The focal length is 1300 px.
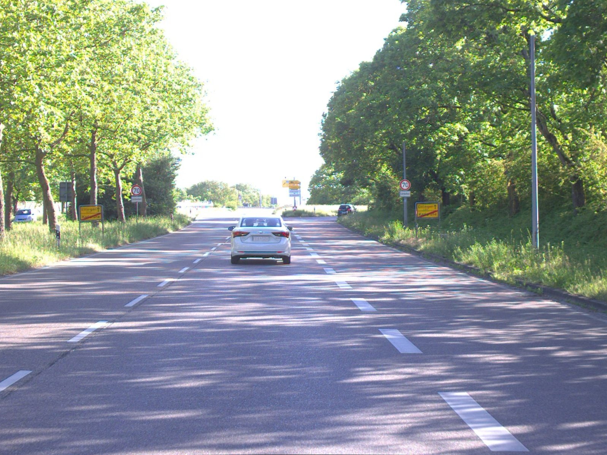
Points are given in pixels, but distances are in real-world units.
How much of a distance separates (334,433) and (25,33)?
2663 cm

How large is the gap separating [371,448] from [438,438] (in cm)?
69

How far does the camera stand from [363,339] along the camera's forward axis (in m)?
16.7

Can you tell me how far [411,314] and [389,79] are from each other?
172ft

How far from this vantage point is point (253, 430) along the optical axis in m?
9.65

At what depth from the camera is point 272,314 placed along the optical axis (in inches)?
817

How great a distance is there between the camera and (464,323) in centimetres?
1938

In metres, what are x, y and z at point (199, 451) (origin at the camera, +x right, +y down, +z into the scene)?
(-0.72, 1.53, 8.96)

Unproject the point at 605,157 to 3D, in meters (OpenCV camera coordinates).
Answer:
(8.41, -1.94, 36.21)

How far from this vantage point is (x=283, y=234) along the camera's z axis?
37075 millimetres

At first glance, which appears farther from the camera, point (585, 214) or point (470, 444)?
point (585, 214)

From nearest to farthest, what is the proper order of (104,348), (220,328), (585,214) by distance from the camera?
(104,348)
(220,328)
(585,214)

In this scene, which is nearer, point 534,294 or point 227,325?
point 227,325

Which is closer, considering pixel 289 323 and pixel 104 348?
pixel 104 348

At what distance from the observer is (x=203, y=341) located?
16.2 metres

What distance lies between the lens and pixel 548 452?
8.83 m

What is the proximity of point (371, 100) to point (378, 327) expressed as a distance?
55161 millimetres

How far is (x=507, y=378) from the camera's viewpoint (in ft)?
42.1

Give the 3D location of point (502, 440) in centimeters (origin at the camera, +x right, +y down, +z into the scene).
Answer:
(142, 151, 929)

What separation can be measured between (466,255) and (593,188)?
479 cm

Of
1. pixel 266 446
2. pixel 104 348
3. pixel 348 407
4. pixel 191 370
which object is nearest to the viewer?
pixel 266 446

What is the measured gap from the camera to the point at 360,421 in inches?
391

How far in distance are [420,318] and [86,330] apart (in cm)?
537
